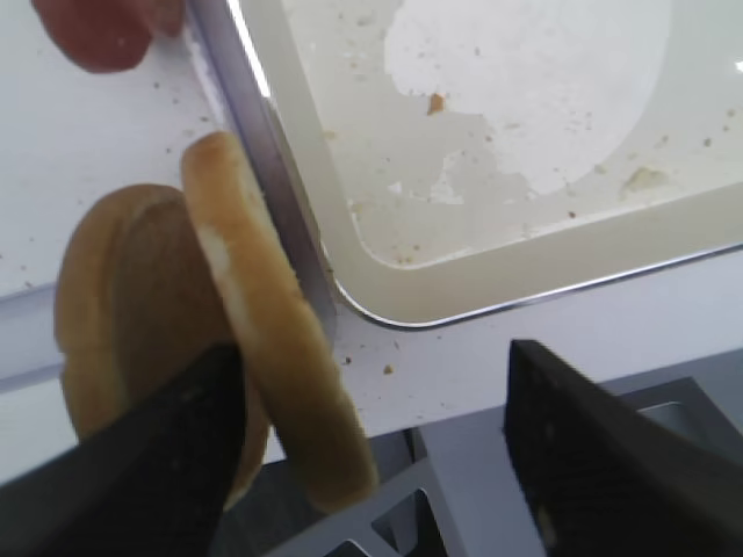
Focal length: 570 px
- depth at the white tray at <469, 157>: 7.3 inches.
